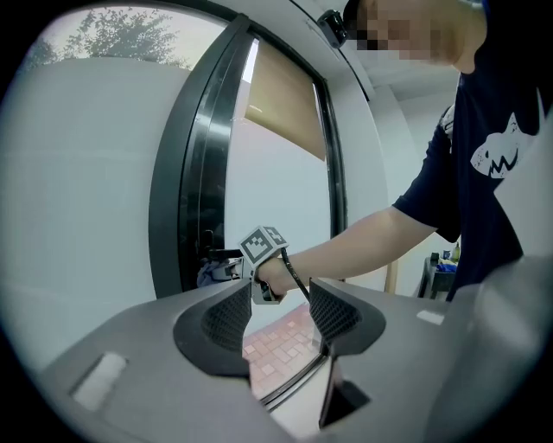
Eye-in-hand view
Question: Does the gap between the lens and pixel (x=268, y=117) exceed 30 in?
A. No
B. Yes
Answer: A. No

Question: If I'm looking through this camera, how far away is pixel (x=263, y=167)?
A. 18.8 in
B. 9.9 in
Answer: A. 18.8 in

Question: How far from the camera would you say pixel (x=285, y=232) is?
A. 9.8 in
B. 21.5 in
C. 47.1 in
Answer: B. 21.5 in

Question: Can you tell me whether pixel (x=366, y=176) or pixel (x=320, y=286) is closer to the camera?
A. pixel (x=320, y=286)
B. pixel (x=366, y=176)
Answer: A. pixel (x=320, y=286)

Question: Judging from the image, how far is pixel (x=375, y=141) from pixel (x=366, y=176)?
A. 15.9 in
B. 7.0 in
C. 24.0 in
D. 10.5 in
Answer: D. 10.5 in

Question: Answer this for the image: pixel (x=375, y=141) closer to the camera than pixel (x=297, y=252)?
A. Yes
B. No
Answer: B. No

